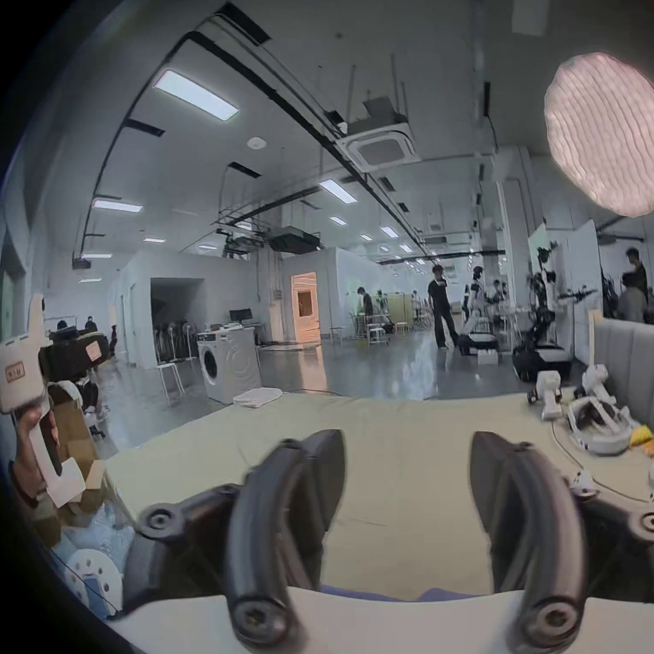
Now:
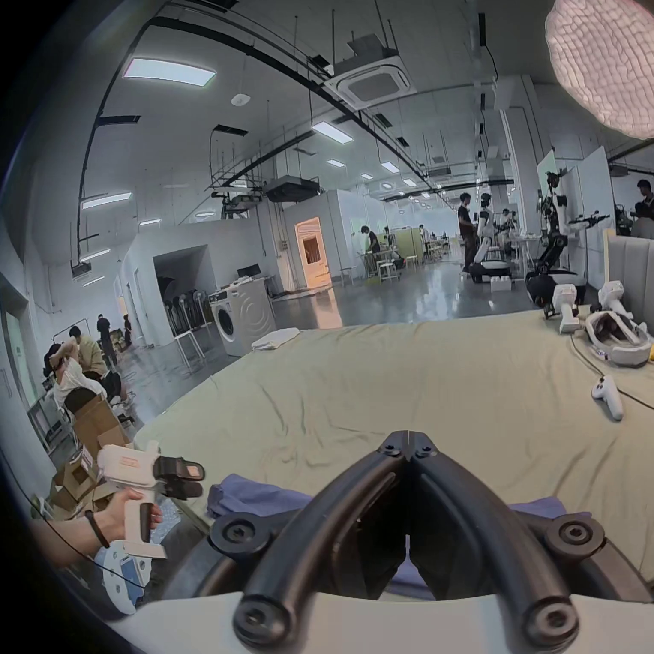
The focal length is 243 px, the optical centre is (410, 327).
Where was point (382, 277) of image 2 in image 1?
[370, 340]
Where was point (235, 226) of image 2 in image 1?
[234, 267]
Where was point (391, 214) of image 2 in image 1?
[385, 277]
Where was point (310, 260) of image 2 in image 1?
[302, 313]
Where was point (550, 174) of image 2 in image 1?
[540, 250]
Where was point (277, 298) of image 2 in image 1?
[264, 346]
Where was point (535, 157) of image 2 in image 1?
[528, 230]
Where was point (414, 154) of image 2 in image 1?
[413, 220]
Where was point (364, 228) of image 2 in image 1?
[360, 289]
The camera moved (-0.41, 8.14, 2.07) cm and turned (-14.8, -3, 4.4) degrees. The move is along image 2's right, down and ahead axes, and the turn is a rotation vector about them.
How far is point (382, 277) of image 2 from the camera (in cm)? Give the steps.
Match in image 1: (370, 340)
Lens distortion: small
Corrected for the turn = (370, 340) rotated by (14.8, 3, -4.4) degrees = (381, 279)
Shift in y = 279 − 277 = 2 px, too small to triangulate
Depth ≈ 633.1 cm
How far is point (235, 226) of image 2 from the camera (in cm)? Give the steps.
Match in image 1: (234, 267)
Lens distortion: too large to triangulate
Depth ≈ 587.5 cm
